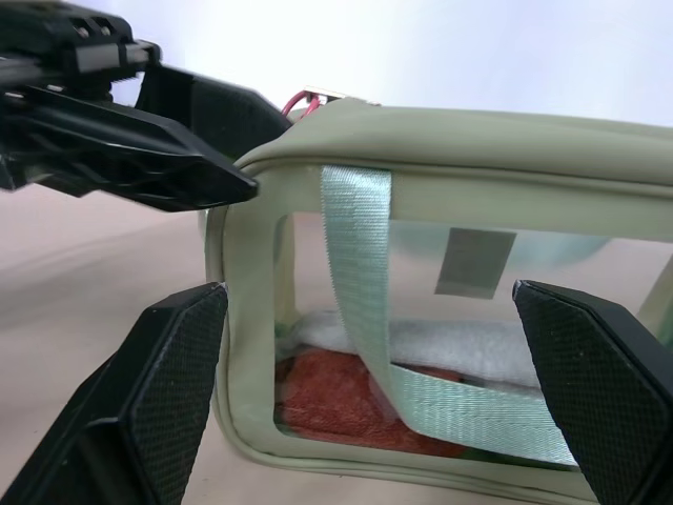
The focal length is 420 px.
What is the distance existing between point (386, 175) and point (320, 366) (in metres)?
0.101

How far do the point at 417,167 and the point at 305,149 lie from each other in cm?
3.6

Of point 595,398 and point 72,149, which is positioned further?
point 72,149

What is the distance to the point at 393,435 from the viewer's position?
0.616ft

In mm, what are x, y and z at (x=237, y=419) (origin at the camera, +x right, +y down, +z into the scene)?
(-43, 77, 190)

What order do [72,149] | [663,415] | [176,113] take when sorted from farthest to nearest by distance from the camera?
[176,113], [72,149], [663,415]

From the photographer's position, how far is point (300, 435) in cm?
19.0

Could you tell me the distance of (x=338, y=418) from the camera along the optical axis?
0.188 m

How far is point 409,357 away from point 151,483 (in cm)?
13.9

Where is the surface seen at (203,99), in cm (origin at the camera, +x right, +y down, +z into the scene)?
(-5.2, -6.2, 16.8)

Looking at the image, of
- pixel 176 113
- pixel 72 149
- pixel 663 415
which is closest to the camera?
pixel 663 415

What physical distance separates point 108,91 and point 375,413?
0.169 m

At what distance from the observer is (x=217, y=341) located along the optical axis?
9.1cm

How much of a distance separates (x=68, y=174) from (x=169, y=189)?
0.034 metres

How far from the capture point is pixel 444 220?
0.138 m

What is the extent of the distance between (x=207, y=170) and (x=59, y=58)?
0.060 meters

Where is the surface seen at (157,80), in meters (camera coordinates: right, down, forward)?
(-0.071, -0.070, 0.168)

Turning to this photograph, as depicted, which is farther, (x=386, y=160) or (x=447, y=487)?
(x=447, y=487)

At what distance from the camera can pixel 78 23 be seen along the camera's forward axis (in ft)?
0.428

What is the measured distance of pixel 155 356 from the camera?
6.4 cm

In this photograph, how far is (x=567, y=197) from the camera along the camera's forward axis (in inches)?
5.12

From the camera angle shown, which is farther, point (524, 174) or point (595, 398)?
point (524, 174)

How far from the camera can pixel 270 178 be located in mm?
140
